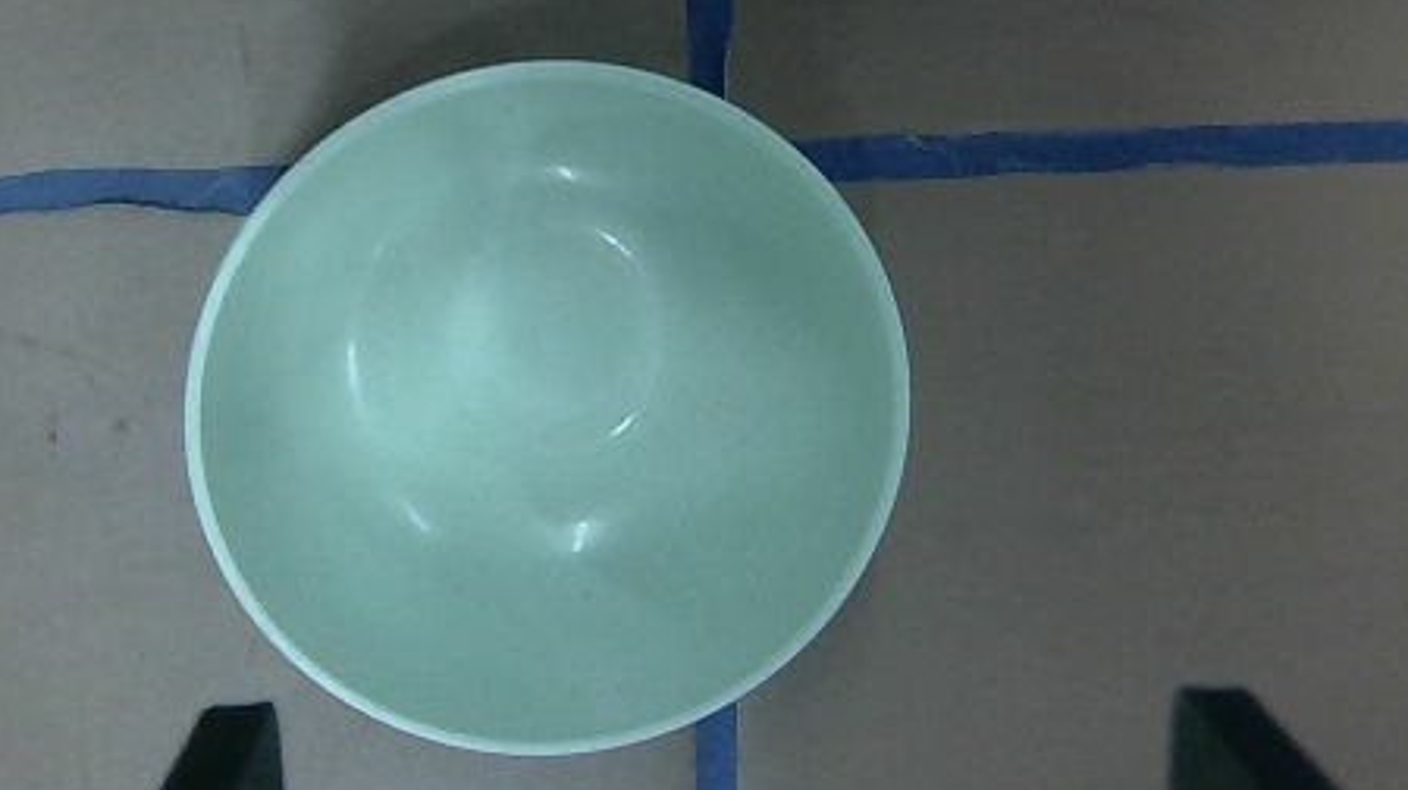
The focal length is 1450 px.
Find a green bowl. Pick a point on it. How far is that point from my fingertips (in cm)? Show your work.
Where the fingertips would meet: pixel (717, 727), depth ~ 16.0 cm
Green bowl: pixel (550, 380), depth ~ 32.1 cm
Ahead = object depth - fingertip depth = 32.1 - 16.0 = 16.1 cm
Right of the fingertips ~ -2.4 cm
Down from the fingertips ~ -1.9 cm
Straight-line distance = sqrt(ahead**2 + right**2 + down**2) = sqrt(16.1**2 + (-2.4)**2 + (-1.9)**2) = 16.4 cm
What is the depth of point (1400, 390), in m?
0.349
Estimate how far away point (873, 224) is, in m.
0.329
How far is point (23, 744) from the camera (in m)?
0.333
